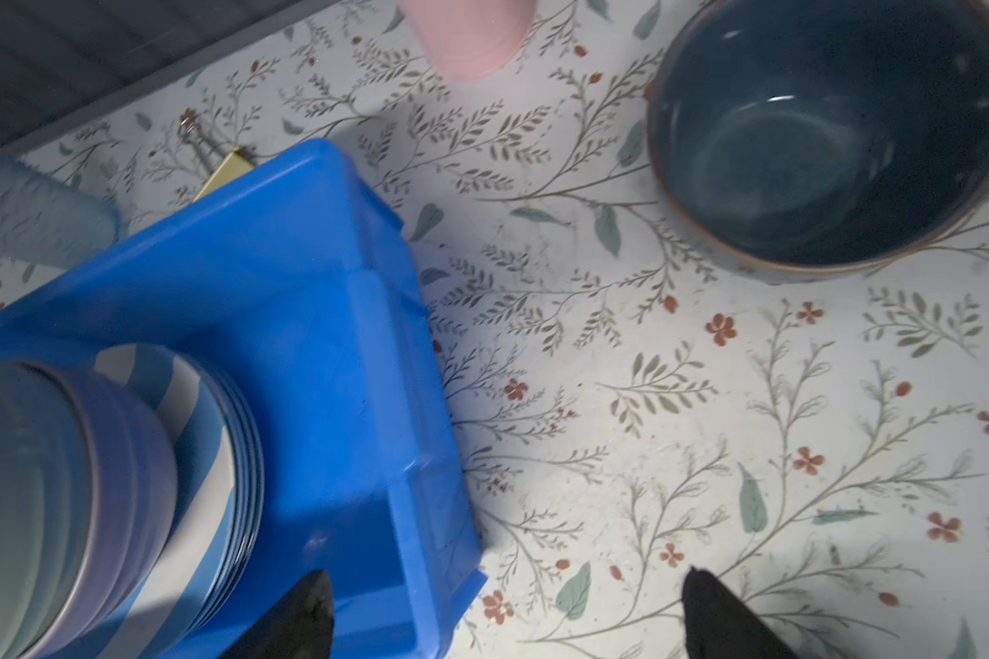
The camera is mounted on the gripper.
Input: Is 40cm of forward travel too little to carry the fingertips to the point where they line up with the dark-blue bowl @ x=835, y=109? Return a boolean.
Output: False
Input: Which way — left or right — should the gripper slide to line up with the blue plastic bin @ x=270, y=282?
Output: Left.
Input: Compared with the blue plastic bin @ x=270, y=282, is the dark-blue bowl @ x=835, y=109 further right or left in the photo?
Output: Right.
Input: To be placed on the dark-blue bowl @ x=835, y=109, does the blue plastic bin @ x=270, y=282 have to go down or up in the frame?
Output: Up.
